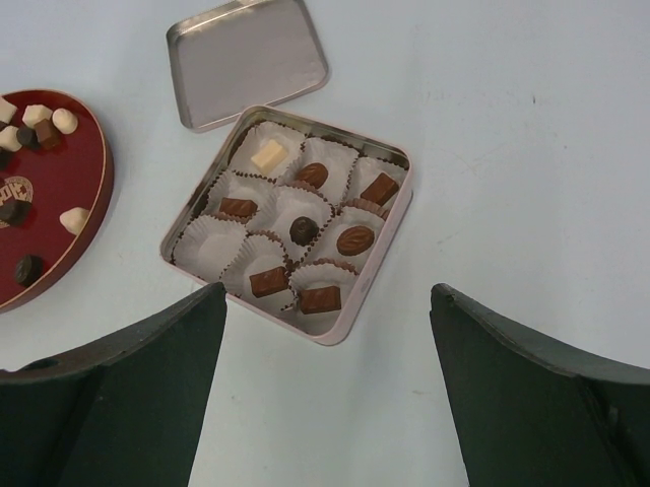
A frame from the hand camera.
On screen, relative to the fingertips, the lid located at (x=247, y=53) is higher.
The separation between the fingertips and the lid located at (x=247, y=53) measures 443 millimetres.
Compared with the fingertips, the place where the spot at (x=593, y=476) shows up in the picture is lower.
